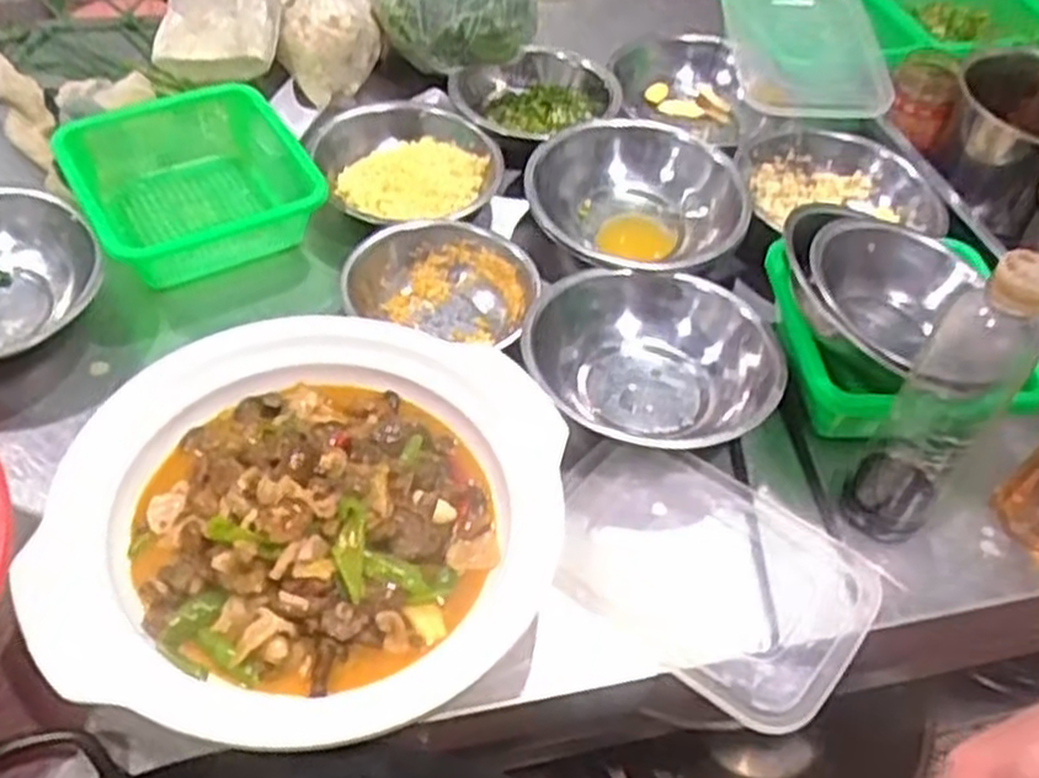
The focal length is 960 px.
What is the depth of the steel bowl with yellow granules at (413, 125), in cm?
82.4
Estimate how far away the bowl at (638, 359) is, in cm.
69.3
